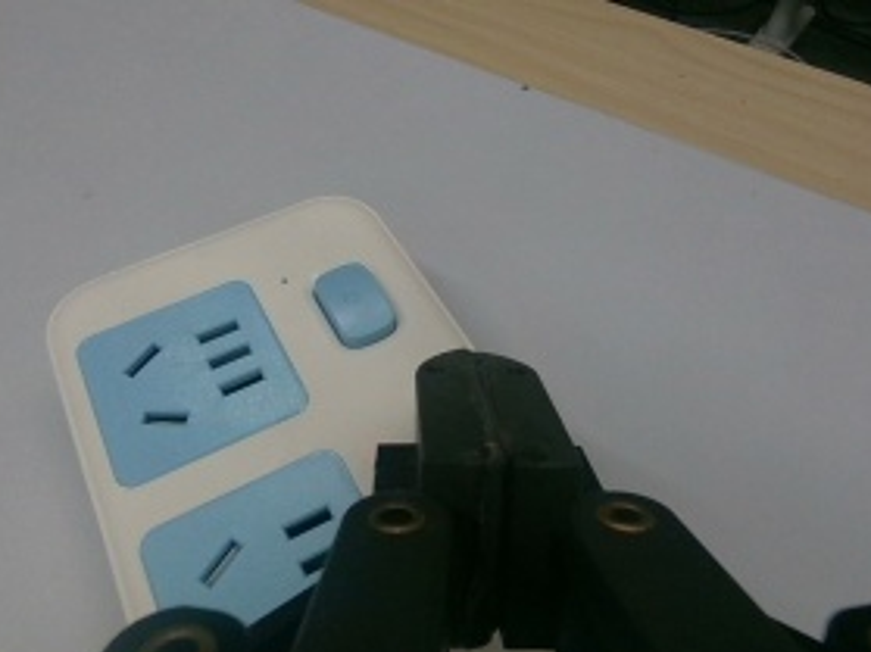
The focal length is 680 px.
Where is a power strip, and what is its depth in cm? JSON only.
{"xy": [220, 422], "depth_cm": 11.5}
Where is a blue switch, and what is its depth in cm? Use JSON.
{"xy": [354, 301], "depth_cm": 12.7}
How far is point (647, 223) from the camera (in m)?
0.18
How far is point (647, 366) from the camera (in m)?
0.16
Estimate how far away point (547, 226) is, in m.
0.18
